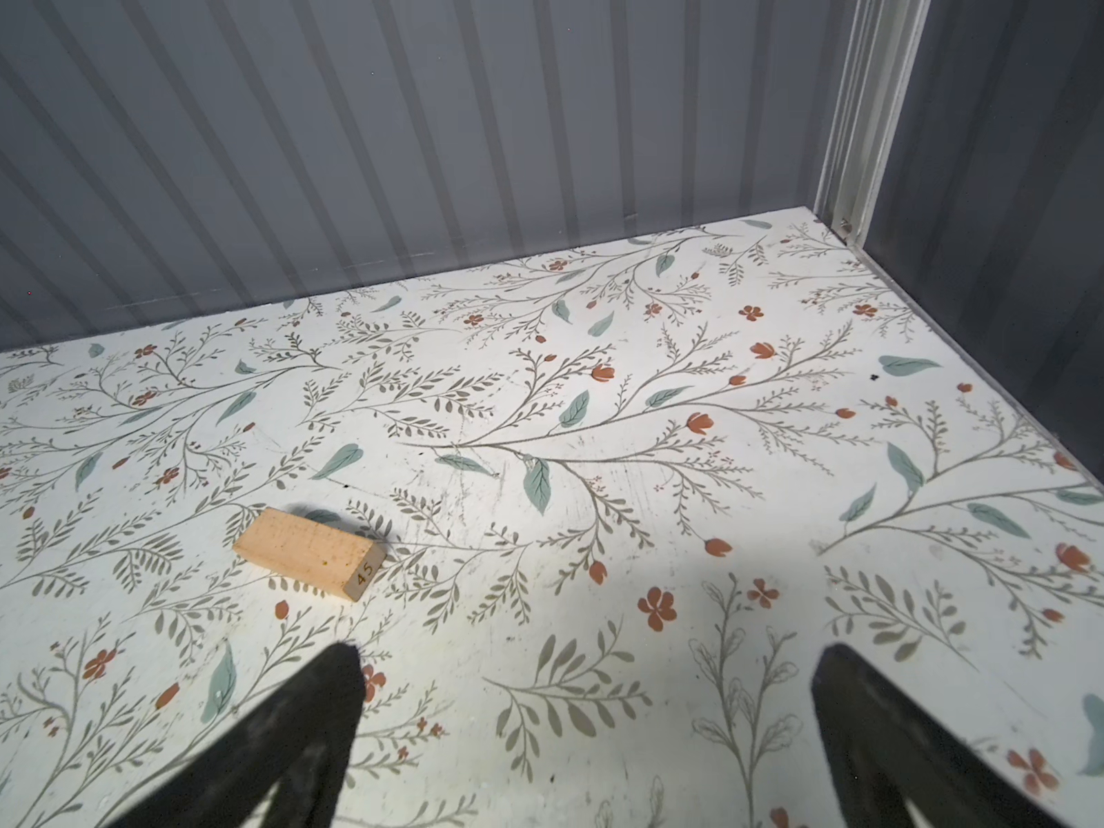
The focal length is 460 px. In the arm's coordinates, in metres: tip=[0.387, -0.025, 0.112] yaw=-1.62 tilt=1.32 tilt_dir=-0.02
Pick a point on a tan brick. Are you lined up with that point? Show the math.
Tan brick: at (310, 553)
Where the gripper would land if lowered straight down: (616, 792)
Gap right in the picture ≈ -0.147 m
Gap up in the picture ≈ 0.090 m
Picture right, in the arm's axes = (cos(yaw), sin(yaw)) = (cos(-1.62), sin(-1.62)) = (-0.049, -0.999)
Picture up, in the arm's axes = (-sin(yaw), cos(yaw)) = (0.999, -0.049)
Move = gap right × picture right + gap up × picture up = -0.147 × (-0.049, -0.999) + 0.090 × (0.999, -0.049) = (0.097, 0.142) m
New position = tip + move = (0.387, -0.025) + (0.097, 0.142) = (0.484, 0.117) m
Length of the move = √(0.097² + 0.142²) = 0.172 m
Lined up (within 0.02 m)? 0.172 ≥ 0.02, so no
